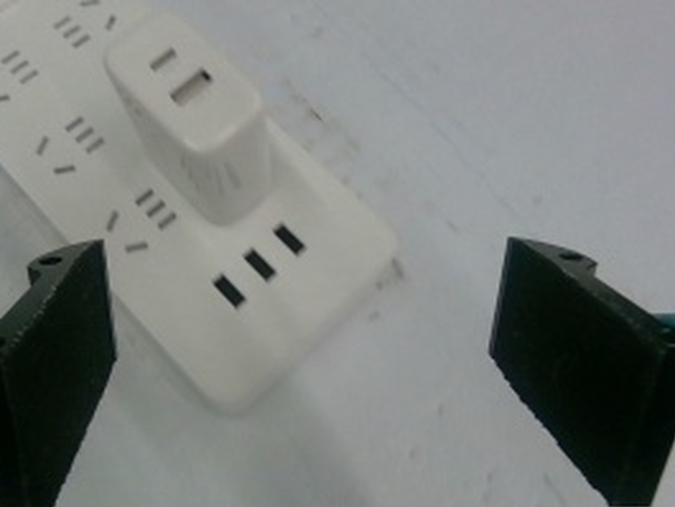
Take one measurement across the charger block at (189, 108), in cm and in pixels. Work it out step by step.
True size: about 6.5 cm
Opposite edges: (125, 36), (266, 194)
Size in pixels = sqrt((266 - 125)^2 + (194 - 36)^2) = 212 px
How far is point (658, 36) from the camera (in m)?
0.26
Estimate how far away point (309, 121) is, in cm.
24.2
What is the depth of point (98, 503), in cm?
19.3
